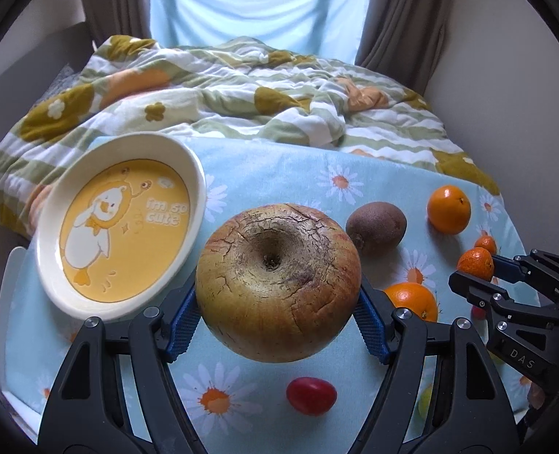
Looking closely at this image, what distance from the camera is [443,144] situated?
0.57m

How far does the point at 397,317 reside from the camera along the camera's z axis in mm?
73

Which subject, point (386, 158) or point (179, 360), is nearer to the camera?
point (179, 360)

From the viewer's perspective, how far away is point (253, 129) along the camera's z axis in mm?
548

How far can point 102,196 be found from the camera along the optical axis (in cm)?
18.9

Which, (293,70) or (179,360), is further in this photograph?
(293,70)

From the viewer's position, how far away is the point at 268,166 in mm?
241

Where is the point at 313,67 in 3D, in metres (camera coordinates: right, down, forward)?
(0.148, -0.675, 0.773)

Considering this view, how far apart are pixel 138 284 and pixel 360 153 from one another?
1.720ft

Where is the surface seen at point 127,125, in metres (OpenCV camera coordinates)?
(-0.435, -0.277, 0.482)

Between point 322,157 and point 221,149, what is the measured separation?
121 millimetres

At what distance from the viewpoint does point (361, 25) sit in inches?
34.20

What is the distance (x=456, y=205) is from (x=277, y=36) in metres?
1.38

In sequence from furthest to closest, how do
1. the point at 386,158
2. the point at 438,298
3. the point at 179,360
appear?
the point at 386,158
the point at 438,298
the point at 179,360

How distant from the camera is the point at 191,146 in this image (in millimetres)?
245

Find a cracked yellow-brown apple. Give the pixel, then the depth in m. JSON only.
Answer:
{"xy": [278, 284], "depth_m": 0.073}

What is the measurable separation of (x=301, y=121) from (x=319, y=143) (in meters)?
0.07

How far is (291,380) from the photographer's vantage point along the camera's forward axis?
0.14m
